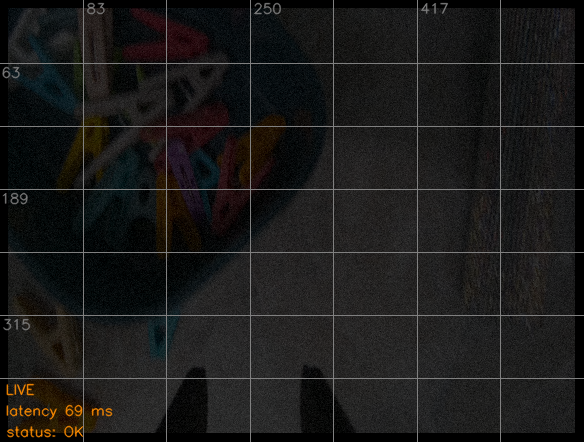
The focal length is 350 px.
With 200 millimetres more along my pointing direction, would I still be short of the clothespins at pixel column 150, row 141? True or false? False
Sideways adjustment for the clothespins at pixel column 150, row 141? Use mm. 56 millimetres left
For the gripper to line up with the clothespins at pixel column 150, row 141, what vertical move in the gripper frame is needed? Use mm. 20 millimetres up
